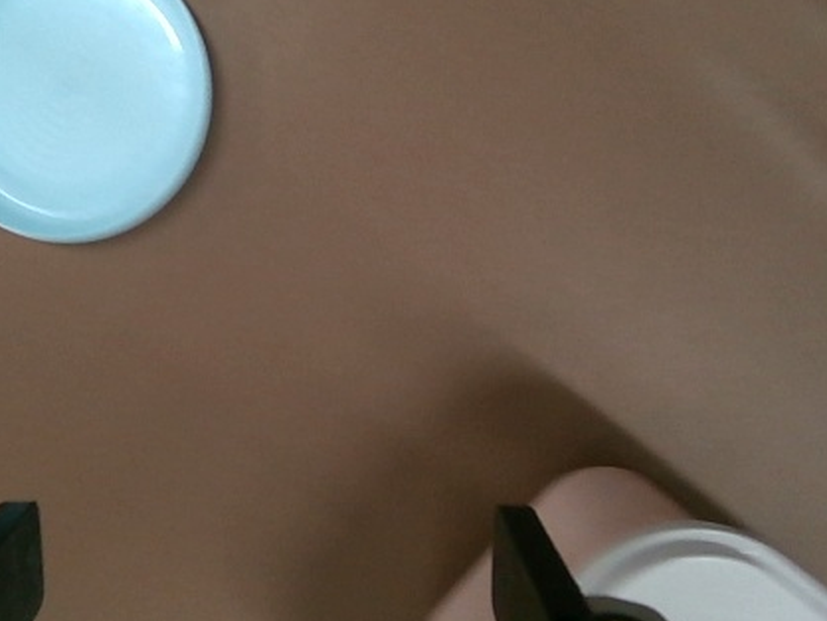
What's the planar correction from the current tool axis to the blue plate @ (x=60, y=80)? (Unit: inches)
Left by 5.8 in, up by 5.7 in
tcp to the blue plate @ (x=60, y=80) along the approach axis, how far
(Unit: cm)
32.3 cm
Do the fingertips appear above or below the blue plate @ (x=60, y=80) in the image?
Below
